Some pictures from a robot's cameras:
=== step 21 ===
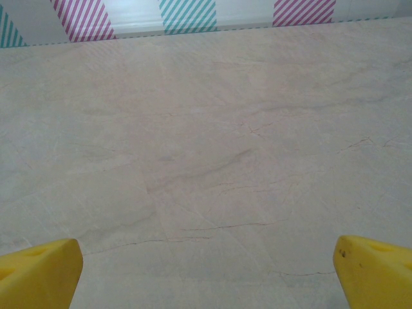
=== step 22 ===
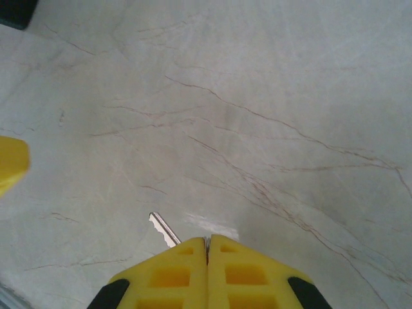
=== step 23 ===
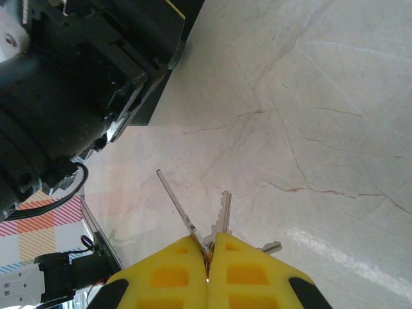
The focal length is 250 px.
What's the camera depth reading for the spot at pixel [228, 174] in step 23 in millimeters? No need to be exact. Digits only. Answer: 195
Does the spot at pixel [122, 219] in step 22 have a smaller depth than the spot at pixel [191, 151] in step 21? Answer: Yes
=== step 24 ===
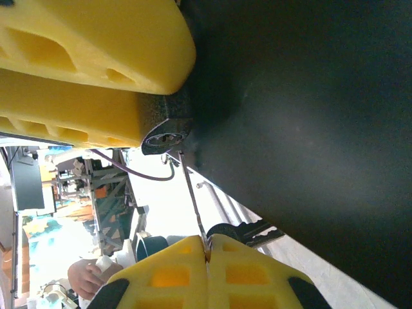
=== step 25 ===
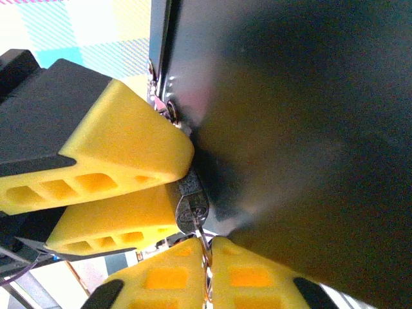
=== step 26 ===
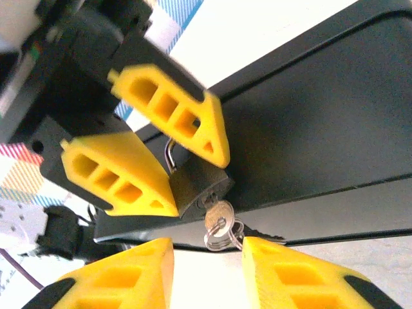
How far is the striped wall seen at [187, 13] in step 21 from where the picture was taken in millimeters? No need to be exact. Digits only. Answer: 390
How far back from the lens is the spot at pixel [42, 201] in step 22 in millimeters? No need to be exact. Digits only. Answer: 198
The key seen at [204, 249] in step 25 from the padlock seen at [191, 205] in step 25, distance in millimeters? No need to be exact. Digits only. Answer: 17
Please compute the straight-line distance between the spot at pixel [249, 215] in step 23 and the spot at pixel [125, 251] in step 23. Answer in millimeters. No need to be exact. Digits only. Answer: 323
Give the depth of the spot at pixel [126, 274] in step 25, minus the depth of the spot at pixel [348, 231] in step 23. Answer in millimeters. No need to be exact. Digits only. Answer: -57
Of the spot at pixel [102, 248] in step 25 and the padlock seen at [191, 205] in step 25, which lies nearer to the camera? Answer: padlock seen at [191, 205] in step 25
